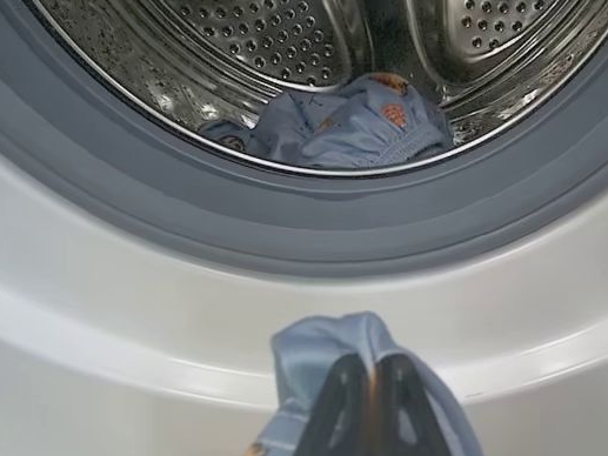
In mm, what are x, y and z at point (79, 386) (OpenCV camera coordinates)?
(-115, 82, 310)

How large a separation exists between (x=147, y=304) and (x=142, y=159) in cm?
7.3

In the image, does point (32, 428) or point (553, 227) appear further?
point (32, 428)

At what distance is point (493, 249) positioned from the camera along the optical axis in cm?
26.4

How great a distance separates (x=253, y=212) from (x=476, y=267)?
0.11m

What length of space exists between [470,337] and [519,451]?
90 mm

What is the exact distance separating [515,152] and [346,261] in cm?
9.6

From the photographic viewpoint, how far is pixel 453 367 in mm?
305

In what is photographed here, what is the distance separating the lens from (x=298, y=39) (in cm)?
59.6

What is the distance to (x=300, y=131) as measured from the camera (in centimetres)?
43.5

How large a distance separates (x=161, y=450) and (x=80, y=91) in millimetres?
203

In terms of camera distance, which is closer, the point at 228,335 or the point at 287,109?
the point at 228,335

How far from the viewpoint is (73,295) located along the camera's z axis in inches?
11.67

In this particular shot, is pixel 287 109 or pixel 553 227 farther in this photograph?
pixel 287 109

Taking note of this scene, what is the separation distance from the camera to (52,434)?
33.9 cm

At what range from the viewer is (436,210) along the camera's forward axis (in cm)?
26.0

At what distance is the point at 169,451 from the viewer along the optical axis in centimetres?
34.4

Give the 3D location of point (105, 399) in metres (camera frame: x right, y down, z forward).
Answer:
(-0.105, 0.091, 0.317)

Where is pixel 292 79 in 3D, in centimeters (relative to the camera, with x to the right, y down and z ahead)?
(-1.2, -15.1, 61.2)

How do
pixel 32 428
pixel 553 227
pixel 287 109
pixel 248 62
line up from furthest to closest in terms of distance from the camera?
pixel 248 62 > pixel 287 109 > pixel 32 428 > pixel 553 227

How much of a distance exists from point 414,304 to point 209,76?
39.7 centimetres

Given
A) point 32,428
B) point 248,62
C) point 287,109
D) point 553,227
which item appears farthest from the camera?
point 248,62

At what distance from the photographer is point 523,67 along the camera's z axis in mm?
553
